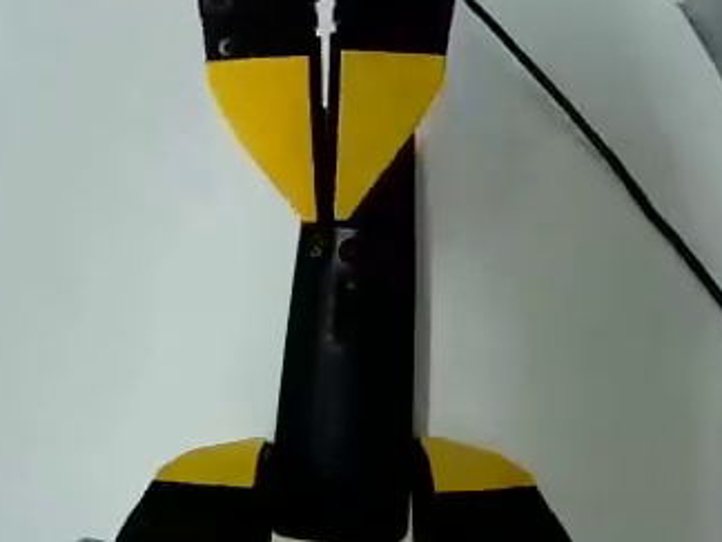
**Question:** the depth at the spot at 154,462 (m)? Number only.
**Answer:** 0.134

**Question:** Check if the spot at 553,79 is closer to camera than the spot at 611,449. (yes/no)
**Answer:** no

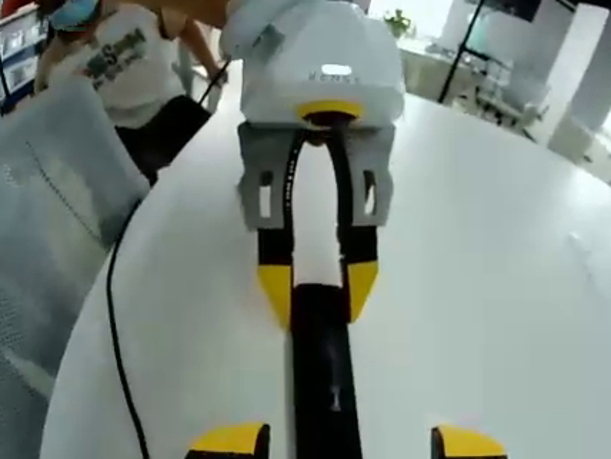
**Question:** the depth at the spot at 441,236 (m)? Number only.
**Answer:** 0.290

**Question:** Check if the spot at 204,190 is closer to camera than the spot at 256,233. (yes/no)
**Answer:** no

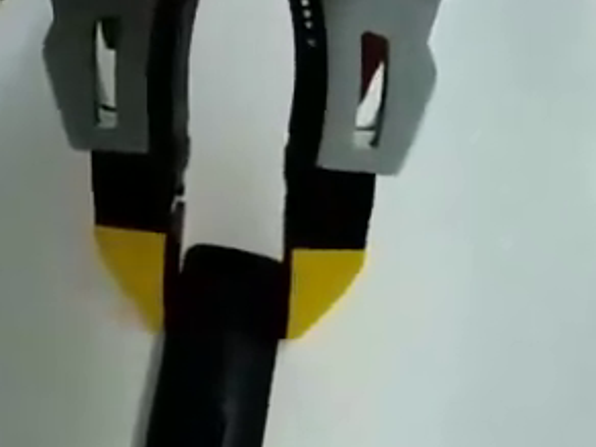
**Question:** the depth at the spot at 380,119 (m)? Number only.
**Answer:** 0.100

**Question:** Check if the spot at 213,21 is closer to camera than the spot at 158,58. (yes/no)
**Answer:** no

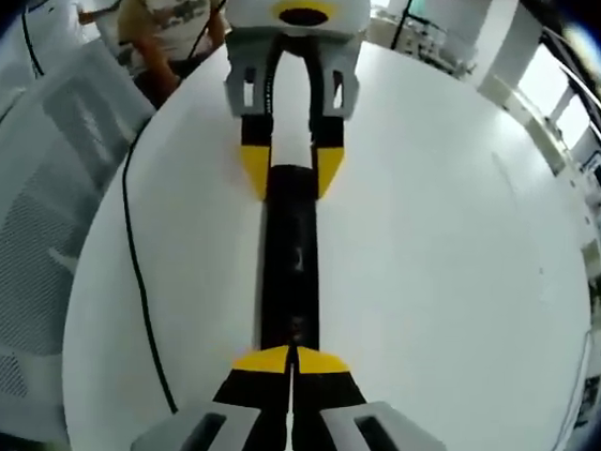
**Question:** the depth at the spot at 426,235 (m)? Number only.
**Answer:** 0.194

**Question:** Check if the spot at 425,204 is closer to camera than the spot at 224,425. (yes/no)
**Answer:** no

